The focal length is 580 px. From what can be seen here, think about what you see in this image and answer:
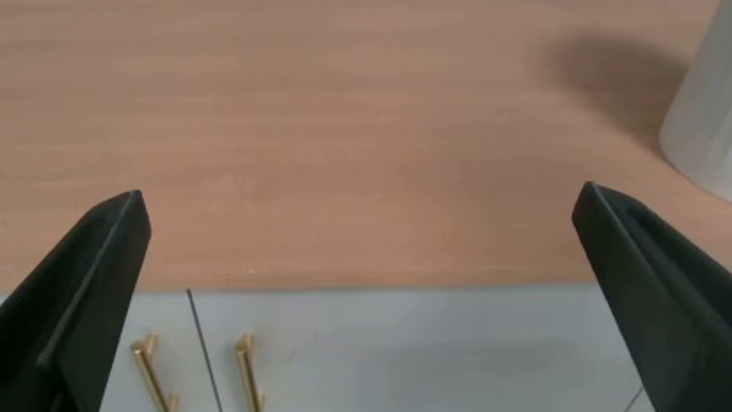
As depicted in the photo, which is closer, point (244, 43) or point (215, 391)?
point (215, 391)

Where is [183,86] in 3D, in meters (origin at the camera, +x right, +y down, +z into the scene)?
(-0.187, -0.122, 0.586)

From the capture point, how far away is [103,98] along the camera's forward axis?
562mm

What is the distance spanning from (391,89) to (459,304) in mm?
248

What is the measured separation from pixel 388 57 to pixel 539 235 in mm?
300

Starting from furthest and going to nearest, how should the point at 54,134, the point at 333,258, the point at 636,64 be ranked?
the point at 636,64 > the point at 54,134 > the point at 333,258

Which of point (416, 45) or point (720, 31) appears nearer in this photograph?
point (720, 31)

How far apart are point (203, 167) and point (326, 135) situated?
0.113 m

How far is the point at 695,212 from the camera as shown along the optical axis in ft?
1.539

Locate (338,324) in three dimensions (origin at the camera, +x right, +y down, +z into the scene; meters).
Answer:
(-0.022, 0.094, 0.455)

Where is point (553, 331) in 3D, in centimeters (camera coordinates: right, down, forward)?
(15.2, 10.3, 48.2)

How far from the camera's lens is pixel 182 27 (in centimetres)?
69.5

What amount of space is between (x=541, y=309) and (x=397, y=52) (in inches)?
13.35

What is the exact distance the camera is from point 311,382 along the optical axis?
1.721 feet

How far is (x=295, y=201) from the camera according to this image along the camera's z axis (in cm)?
45.3

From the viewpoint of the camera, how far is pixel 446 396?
0.557 meters

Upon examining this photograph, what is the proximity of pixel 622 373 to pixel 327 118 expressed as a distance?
1.191ft

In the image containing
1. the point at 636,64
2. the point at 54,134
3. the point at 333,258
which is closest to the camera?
the point at 333,258

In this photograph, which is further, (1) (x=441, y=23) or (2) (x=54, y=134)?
(1) (x=441, y=23)

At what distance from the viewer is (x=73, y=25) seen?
69.0 centimetres

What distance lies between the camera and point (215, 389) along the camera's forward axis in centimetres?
52.6

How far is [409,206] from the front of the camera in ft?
1.497

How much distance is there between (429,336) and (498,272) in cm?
9.5
